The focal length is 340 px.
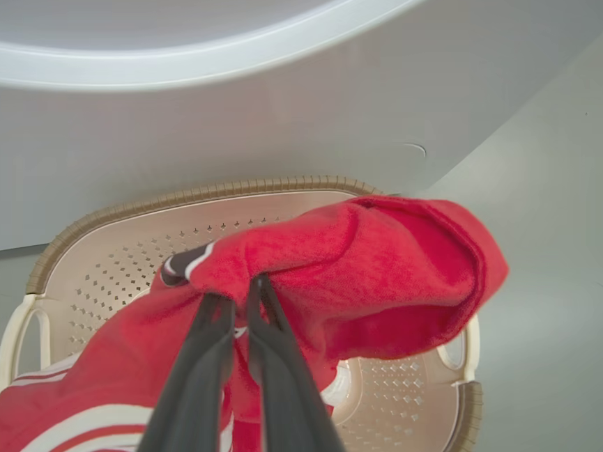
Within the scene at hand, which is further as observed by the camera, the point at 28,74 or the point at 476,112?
the point at 476,112

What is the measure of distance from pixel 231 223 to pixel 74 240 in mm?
122

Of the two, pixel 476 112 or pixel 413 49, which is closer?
pixel 413 49

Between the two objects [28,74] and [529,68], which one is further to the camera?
[529,68]

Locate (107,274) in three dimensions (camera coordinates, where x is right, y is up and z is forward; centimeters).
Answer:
(-16.6, -4.1, 27.1)

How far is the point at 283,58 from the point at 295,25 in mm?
18

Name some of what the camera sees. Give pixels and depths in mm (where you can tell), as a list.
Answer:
- basket [217, 191]: 247 mm
- red garment [392, 271]

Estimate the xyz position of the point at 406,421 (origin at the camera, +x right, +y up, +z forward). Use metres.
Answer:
(0.079, -0.146, 0.259)

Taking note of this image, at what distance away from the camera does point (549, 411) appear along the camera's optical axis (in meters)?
0.416

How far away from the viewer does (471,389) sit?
8.88 inches

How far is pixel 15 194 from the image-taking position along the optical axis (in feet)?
0.739

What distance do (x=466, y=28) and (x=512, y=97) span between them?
4.11 inches

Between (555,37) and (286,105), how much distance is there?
16.9cm

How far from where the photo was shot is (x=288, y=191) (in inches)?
10.44

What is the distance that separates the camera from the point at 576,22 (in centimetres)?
22.3

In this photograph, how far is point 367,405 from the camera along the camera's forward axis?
12.00 inches

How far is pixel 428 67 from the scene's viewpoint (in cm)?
22.5

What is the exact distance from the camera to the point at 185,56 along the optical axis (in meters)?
0.183
